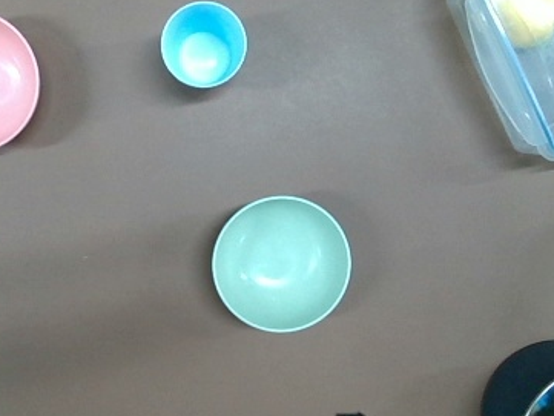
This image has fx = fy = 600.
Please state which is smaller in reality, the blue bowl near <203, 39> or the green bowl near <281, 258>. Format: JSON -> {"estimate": "blue bowl"}
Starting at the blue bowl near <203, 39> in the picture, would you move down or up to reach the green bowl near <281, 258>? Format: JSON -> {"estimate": "down"}
